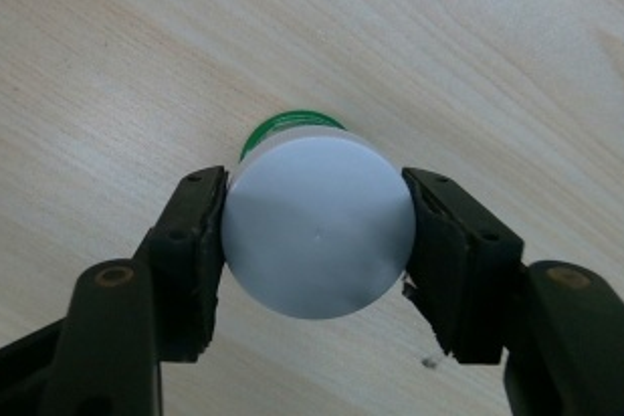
Q1. What's the white cap's width? Answer in a sentence.
A1. Measured across, the white cap comes to 3.8 centimeters.

Q2. Estimate the camera's range to the white cap. Answer in a sentence.
A2. The white cap is at a depth of 8.6 centimeters.

